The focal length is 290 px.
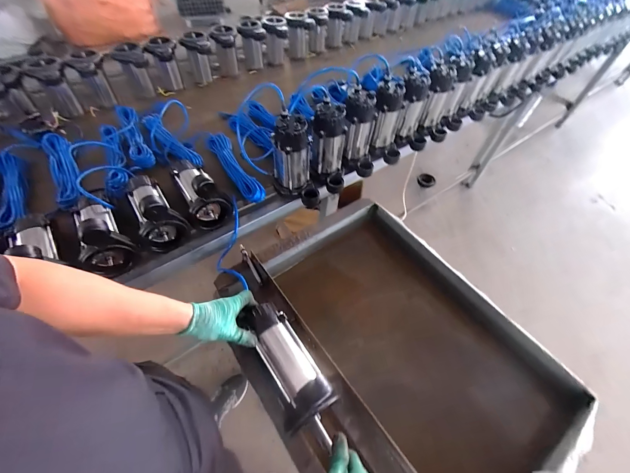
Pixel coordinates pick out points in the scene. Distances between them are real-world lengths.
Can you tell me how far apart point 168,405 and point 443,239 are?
189.6 centimetres

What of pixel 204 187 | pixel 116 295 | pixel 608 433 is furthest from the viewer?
pixel 608 433

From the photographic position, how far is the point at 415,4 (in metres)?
1.804

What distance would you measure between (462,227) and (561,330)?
0.820m

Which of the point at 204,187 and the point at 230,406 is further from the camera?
the point at 230,406

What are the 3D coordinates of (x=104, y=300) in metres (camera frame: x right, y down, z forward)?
(-0.315, 0.096, 0.428)

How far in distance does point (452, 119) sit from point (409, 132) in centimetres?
27.8

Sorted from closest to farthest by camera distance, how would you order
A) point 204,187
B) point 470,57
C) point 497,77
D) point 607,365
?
point 204,187
point 470,57
point 497,77
point 607,365

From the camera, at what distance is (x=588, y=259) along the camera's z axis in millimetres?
2049

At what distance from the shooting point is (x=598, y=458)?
1.359m

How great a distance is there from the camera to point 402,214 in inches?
71.80

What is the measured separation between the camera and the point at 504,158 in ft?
7.620

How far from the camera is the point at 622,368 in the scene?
1.538 meters

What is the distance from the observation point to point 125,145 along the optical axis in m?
1.049

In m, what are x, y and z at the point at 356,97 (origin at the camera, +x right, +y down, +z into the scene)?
(0.130, -0.431, 0.889)

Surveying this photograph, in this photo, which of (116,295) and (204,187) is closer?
(116,295)

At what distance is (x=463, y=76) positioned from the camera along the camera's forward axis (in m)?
1.108

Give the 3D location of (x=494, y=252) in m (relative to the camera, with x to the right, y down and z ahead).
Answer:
(1.250, 0.113, 1.994)

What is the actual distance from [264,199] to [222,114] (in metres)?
0.601

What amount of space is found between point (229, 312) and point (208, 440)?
198 millimetres

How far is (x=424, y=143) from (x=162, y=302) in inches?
40.64

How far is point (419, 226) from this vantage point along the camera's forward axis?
6.305 feet

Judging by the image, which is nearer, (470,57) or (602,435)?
(470,57)
